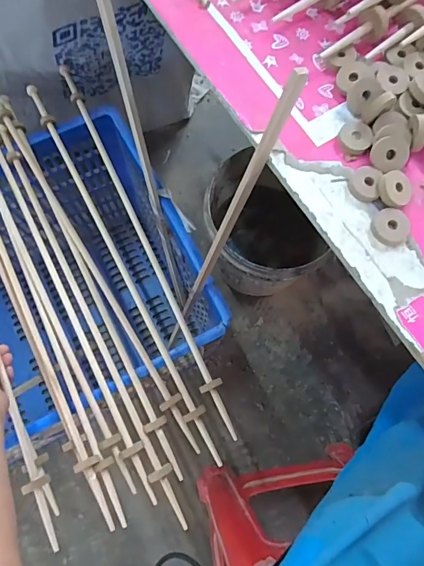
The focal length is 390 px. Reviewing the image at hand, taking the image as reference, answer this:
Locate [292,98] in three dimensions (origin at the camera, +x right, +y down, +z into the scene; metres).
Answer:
(0.070, -0.159, 0.339)

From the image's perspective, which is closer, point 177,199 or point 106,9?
point 106,9

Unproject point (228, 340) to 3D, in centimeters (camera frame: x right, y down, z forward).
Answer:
(4.3, 14.7, 99.4)

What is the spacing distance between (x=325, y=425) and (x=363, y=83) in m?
0.780

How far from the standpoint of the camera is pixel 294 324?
100.5 cm

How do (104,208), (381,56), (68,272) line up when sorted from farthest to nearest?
(104,208) > (68,272) > (381,56)

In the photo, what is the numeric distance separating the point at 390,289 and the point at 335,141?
164mm

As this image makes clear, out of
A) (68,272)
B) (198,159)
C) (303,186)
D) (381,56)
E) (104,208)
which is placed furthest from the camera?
(198,159)

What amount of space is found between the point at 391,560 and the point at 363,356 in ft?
2.142

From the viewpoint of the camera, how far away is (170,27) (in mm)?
436

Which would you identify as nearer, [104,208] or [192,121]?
[104,208]

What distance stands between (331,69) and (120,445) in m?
0.546

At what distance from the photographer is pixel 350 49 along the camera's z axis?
0.432 m

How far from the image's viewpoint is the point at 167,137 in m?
1.146

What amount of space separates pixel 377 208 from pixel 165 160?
818 mm

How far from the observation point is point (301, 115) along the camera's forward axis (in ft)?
1.372

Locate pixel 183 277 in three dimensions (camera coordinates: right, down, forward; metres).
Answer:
(-0.054, -0.009, 0.733)

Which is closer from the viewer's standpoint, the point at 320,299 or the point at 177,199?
the point at 320,299

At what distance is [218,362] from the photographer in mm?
973

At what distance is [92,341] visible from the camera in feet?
1.941

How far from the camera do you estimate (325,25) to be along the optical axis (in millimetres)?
450

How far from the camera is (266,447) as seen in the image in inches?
36.67

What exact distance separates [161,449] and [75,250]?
33.1cm
